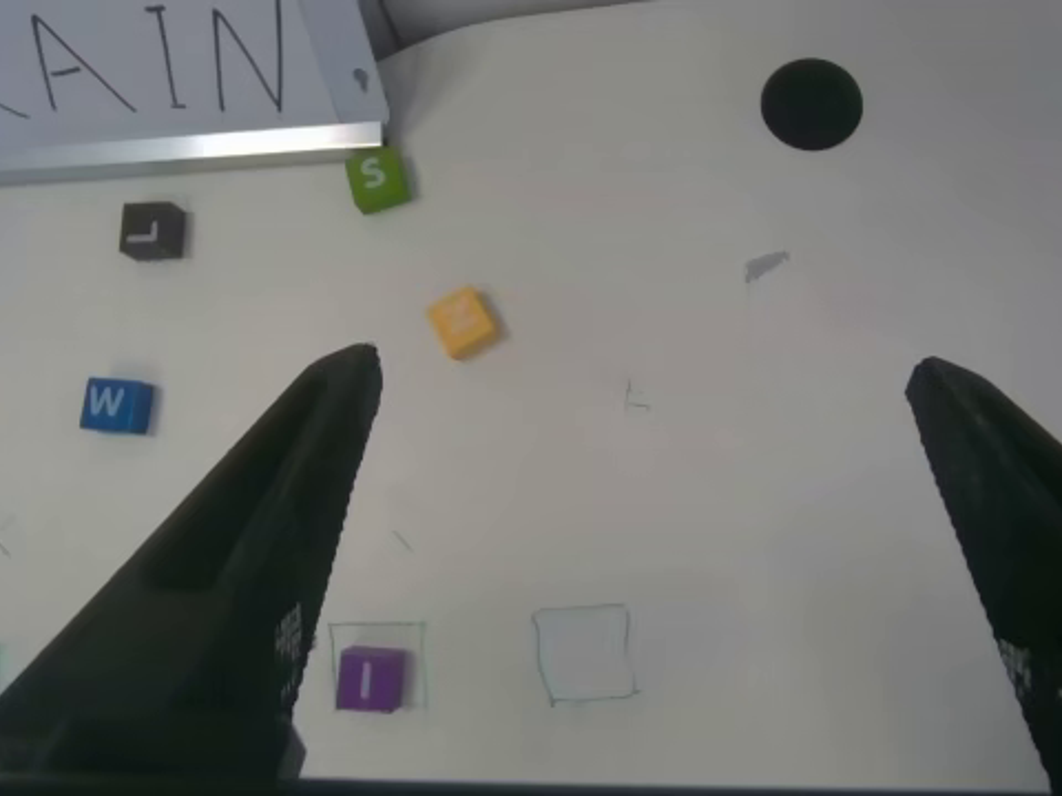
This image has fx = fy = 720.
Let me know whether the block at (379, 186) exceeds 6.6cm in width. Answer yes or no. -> No.
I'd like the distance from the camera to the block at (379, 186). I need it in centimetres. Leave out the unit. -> 40.6
